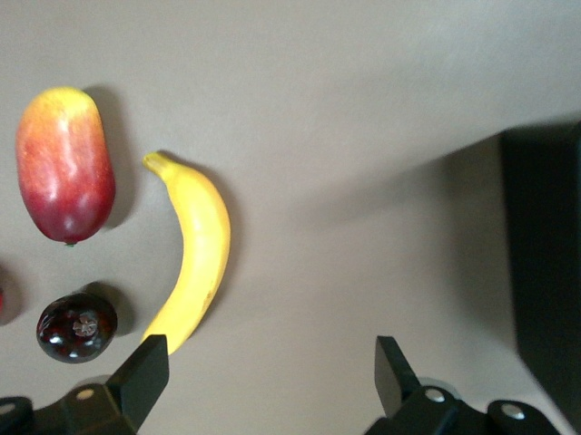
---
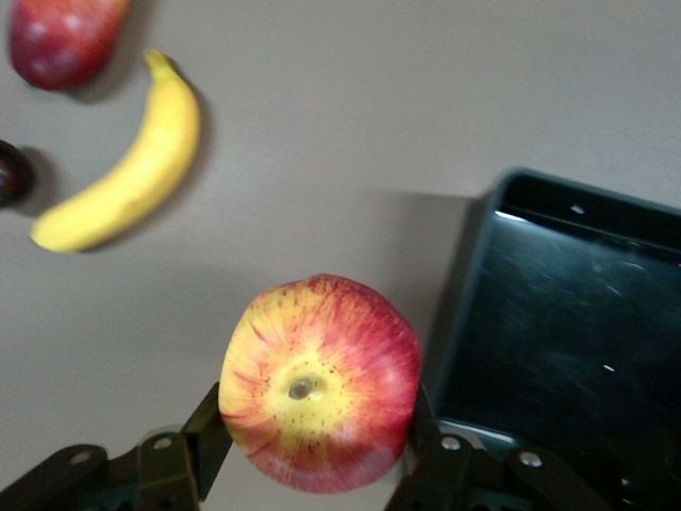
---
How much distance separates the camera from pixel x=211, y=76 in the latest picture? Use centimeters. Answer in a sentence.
The depth of pixel x=211, y=76 in the latest picture is 34.5 cm.
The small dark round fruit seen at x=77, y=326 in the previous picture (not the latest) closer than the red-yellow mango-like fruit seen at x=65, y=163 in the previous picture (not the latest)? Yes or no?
No.
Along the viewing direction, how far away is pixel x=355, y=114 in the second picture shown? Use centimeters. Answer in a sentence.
Pixel x=355, y=114 in the second picture shown sits 33.8 cm from the camera.
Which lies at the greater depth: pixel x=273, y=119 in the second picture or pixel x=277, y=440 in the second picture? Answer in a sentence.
Ranking pixel x=273, y=119 in the second picture and pixel x=277, y=440 in the second picture by depth, the farther comes out as pixel x=273, y=119 in the second picture.
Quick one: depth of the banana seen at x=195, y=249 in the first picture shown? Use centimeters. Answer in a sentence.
The distance between the camera and the banana seen at x=195, y=249 in the first picture shown comes out to 28.4 cm.
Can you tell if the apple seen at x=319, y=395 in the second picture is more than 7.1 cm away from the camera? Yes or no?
Yes.
